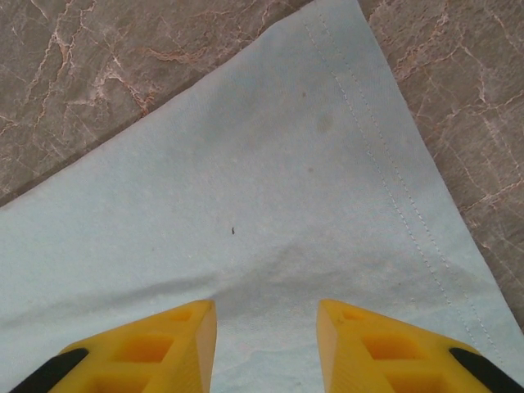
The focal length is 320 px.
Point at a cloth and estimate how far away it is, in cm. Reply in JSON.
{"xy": [293, 147], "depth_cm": 14.8}
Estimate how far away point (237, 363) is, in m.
0.179
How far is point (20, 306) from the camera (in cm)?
19.3
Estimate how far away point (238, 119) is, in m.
0.149
